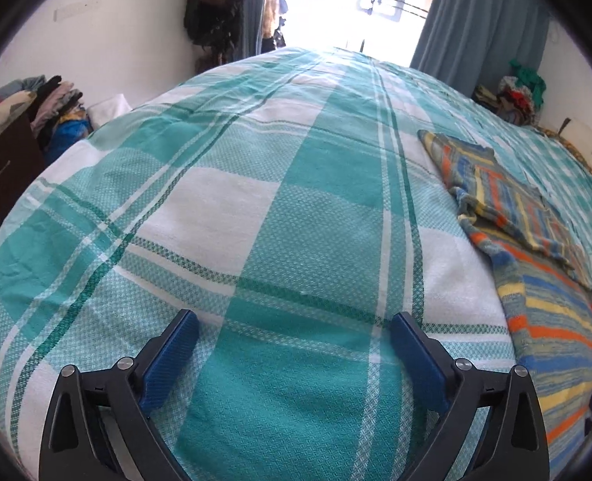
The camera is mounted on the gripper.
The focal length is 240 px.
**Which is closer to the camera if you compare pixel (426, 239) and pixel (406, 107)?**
Pixel (426, 239)

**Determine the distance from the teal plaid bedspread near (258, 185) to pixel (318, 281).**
7.8 cm

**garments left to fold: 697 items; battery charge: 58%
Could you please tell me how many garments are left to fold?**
697 items

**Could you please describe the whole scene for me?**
A bed covered with a teal and white plaid cloth fills most of the view, with a multicolored striped garment lying on its right side. Behind it are a bright opening, a grey-blue curtain and piles of clothes on both sides. Two dark gripper fingers reach in from the bottom of the photo.

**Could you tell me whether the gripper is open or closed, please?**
It is open.

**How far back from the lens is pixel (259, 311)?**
9.5 cm

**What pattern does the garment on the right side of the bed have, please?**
It has stripes in blue, orange and yellow.

